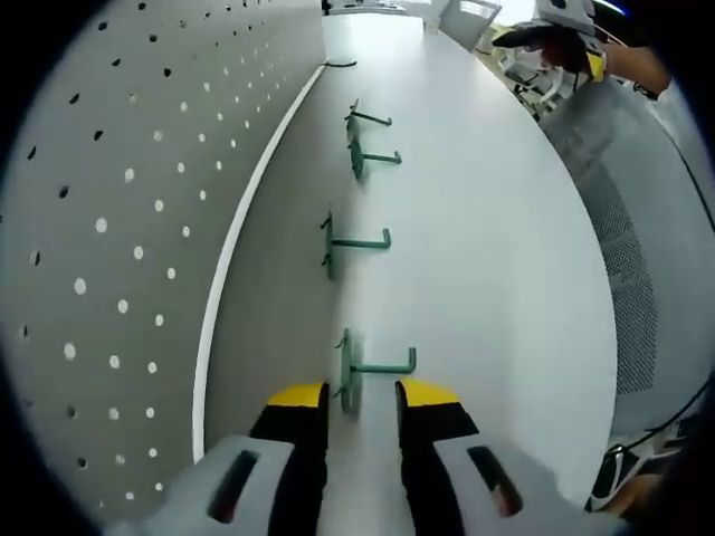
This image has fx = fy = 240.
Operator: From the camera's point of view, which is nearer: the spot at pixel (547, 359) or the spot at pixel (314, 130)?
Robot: the spot at pixel (547, 359)
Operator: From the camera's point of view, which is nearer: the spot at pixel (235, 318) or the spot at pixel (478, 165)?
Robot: the spot at pixel (235, 318)
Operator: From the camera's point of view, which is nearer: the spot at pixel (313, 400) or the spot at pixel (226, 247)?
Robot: the spot at pixel (313, 400)
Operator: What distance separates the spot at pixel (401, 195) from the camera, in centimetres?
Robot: 17 centimeters
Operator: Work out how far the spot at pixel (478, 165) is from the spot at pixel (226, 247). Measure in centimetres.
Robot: 23 centimeters
